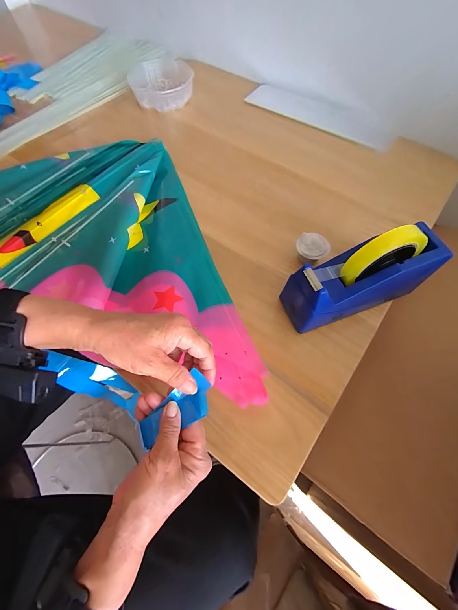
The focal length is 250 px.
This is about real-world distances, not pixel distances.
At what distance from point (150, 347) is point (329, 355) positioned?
257 millimetres

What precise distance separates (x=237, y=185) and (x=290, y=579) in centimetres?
73.7

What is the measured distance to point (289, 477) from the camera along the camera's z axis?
288mm

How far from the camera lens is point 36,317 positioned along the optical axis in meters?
0.208

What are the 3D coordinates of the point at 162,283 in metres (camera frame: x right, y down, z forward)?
(-0.102, -0.030, 0.385)

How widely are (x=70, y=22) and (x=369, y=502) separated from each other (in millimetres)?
1582

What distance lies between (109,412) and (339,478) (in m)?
0.718

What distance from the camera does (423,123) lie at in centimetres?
63.8

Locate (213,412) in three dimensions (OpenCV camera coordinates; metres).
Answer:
(-0.021, 0.143, 0.325)

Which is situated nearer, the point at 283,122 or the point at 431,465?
the point at 431,465

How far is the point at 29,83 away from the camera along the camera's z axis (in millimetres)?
723

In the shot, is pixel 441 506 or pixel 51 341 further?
pixel 441 506

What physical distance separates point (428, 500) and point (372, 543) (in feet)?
0.796

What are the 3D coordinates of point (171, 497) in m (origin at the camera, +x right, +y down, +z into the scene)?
(-0.049, 0.166, 0.208)

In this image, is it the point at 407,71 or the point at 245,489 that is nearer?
the point at 245,489

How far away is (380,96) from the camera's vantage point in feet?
2.090

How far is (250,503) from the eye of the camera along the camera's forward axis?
376 millimetres

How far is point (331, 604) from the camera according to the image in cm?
32.0

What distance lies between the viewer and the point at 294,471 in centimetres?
29.1

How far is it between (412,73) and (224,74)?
0.473 m

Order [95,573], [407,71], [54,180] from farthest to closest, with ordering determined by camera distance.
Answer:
[407,71] → [54,180] → [95,573]

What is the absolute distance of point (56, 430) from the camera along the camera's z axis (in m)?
0.763

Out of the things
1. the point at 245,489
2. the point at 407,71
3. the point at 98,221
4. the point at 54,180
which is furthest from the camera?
the point at 407,71
